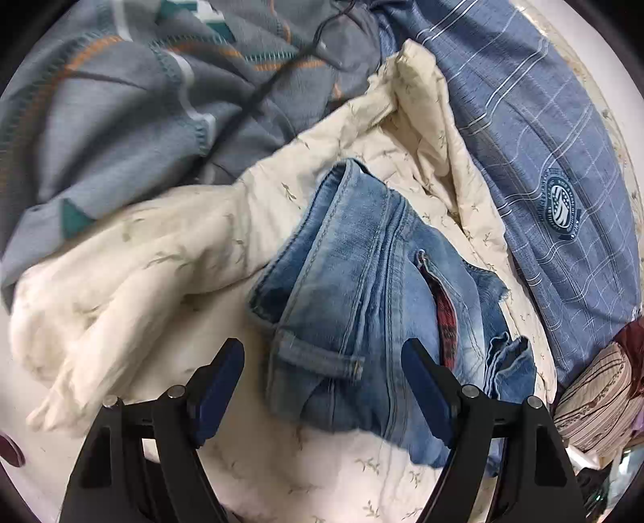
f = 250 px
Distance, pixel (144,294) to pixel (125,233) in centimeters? about 3.4 centimetres
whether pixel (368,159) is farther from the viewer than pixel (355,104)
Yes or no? yes
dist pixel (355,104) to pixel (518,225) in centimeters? about 39.6 centimetres
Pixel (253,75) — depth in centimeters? about 12.0 centimetres
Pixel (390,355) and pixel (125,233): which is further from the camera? pixel (390,355)
